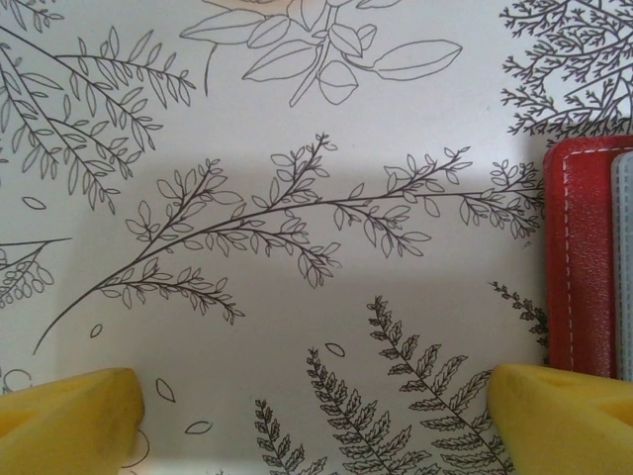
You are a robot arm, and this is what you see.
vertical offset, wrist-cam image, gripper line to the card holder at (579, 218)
4.0 cm up.
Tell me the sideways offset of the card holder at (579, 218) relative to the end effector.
5.3 cm to the right, more or less.
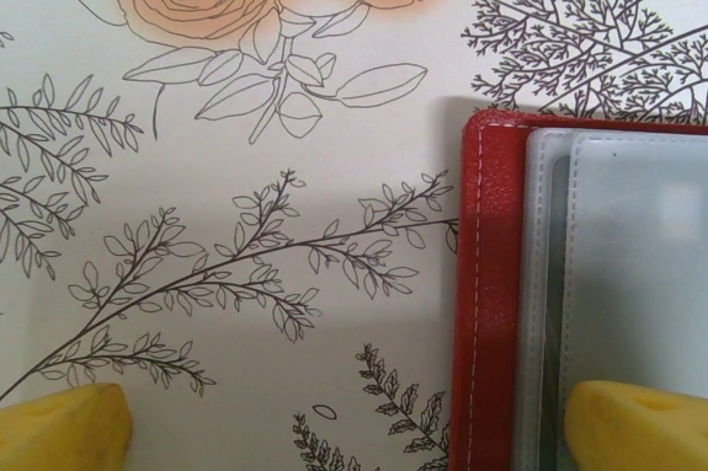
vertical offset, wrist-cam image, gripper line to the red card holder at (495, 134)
4.6 cm up.
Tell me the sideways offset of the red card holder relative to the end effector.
2.6 cm to the right, more or less.
